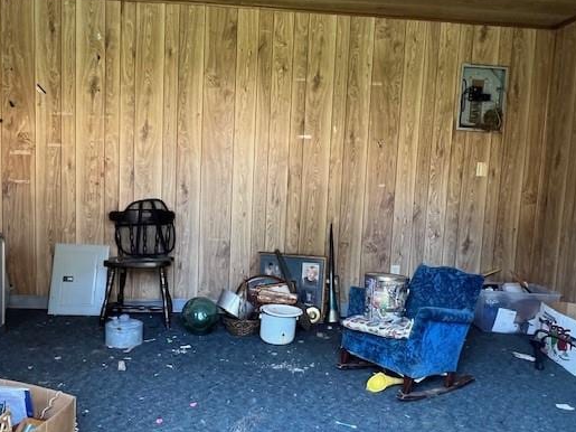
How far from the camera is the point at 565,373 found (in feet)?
10.2

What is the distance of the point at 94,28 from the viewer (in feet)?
12.2

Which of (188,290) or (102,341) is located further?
(188,290)

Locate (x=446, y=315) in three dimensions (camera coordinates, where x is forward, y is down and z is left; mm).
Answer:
(2573, 504, -805)

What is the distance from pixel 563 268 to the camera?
3988 millimetres

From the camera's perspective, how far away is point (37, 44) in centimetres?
367

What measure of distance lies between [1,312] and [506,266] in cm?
397

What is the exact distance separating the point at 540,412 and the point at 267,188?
236cm

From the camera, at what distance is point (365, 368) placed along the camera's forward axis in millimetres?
2983

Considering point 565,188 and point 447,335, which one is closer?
point 447,335

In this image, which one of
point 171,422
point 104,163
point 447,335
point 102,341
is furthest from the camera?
point 104,163

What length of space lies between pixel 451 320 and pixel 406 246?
166cm

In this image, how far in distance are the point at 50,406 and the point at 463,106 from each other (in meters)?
3.68

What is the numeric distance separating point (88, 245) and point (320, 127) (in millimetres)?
2062

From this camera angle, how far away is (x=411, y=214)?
4.20m

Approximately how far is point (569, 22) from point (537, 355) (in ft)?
8.55

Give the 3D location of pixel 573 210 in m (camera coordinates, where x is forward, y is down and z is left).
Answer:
(3.92, -0.04, -2.17)

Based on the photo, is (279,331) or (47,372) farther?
(279,331)

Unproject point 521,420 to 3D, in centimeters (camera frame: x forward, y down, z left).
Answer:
(248, 100, -114)

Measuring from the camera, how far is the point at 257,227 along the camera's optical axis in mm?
4027

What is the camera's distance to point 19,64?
3.66 meters

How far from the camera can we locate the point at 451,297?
292 centimetres

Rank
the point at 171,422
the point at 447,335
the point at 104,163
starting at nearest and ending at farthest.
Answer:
the point at 171,422
the point at 447,335
the point at 104,163
